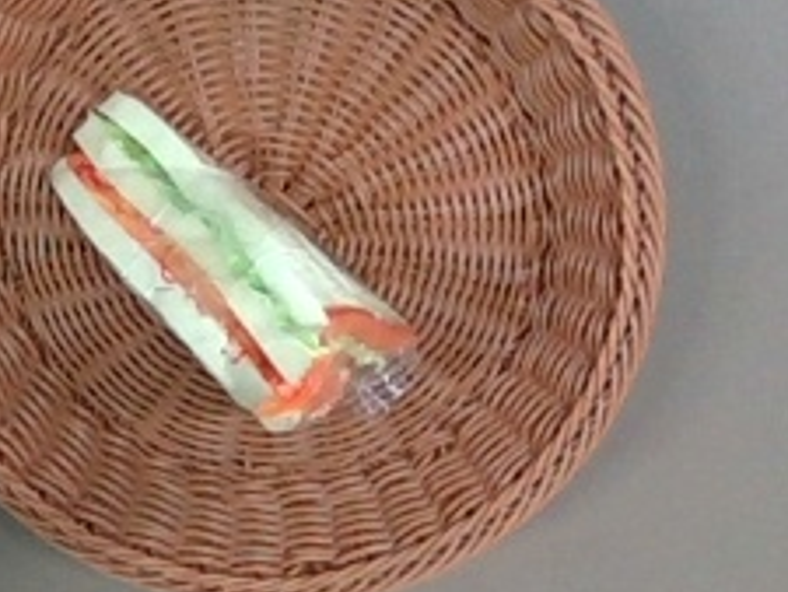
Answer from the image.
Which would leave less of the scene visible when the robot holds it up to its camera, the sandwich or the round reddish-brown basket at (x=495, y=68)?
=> The round reddish-brown basket.
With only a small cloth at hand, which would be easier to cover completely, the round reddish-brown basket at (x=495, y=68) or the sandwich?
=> The sandwich.
